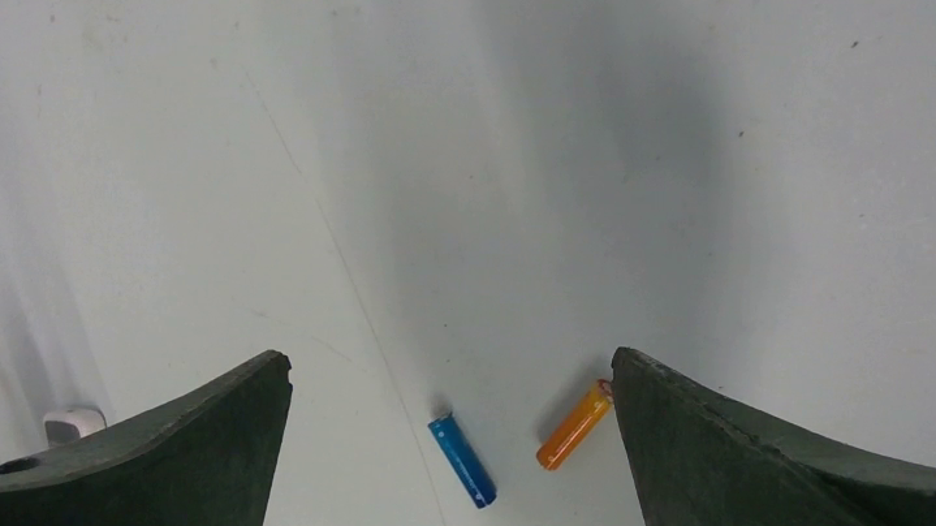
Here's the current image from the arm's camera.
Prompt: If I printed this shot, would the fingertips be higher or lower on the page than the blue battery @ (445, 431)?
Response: In the shot, the fingertips appear higher than the blue battery @ (445, 431).

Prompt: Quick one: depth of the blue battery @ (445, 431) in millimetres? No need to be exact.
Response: 243 mm from the camera.

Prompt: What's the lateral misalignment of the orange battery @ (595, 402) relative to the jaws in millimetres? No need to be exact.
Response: Something like 54 mm right.

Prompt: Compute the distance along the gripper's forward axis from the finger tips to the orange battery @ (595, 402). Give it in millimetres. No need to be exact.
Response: Roughly 20 mm ahead of the tips.

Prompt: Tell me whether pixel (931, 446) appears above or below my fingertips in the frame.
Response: In the frame, pixel (931, 446) is below the fingertips.

